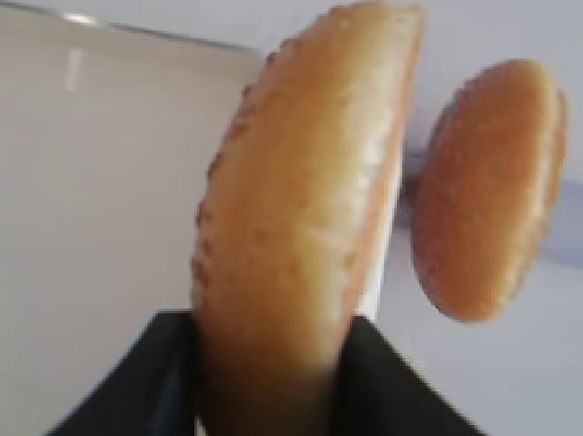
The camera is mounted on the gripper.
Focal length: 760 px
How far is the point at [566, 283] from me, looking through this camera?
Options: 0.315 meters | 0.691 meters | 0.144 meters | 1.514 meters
0.315 meters
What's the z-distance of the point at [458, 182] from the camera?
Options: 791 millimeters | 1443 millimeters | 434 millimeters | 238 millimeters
238 millimeters
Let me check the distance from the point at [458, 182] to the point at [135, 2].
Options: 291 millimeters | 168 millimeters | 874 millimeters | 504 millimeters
168 millimeters
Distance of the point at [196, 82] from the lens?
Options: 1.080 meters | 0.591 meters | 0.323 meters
0.323 meters
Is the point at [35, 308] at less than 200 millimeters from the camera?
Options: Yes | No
No
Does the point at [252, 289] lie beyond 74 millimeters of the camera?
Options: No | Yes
Yes
